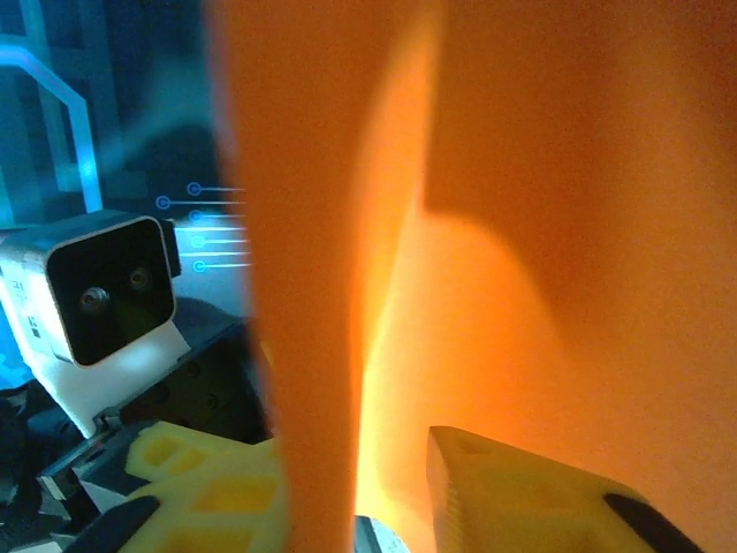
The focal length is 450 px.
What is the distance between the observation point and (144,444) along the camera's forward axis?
0.129 m

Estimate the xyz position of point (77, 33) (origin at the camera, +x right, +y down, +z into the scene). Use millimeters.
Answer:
(-316, -267, 482)

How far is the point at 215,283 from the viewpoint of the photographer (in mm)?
651

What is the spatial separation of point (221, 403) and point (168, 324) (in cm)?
4.0

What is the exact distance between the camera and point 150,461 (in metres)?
0.122

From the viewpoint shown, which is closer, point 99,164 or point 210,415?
point 210,415

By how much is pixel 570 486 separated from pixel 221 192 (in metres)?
0.597

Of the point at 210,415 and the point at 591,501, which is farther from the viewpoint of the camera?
the point at 210,415

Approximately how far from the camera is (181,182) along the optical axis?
577mm

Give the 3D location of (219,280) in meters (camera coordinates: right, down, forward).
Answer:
(-0.218, -0.001, 0.650)

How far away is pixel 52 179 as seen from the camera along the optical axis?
0.532 m

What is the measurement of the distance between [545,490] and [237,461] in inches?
1.92

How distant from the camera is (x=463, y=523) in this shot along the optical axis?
0.060 meters

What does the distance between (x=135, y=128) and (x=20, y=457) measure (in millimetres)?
457

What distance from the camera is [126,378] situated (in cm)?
16.0

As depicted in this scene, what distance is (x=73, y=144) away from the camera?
524mm

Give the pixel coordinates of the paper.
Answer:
(576,173)

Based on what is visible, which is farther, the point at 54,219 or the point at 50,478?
the point at 54,219
